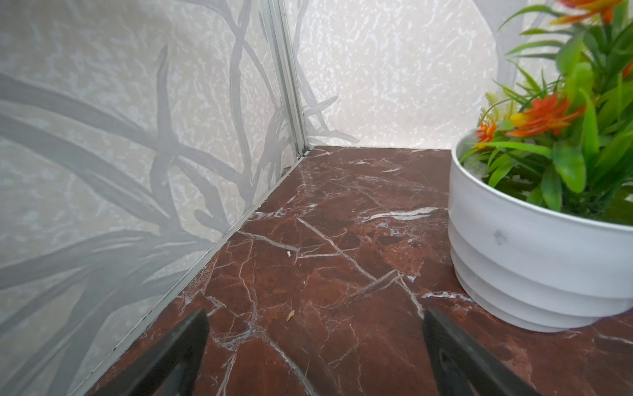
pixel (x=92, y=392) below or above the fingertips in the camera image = below
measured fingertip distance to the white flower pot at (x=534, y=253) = 12.3 cm
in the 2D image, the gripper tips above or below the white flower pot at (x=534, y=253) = below
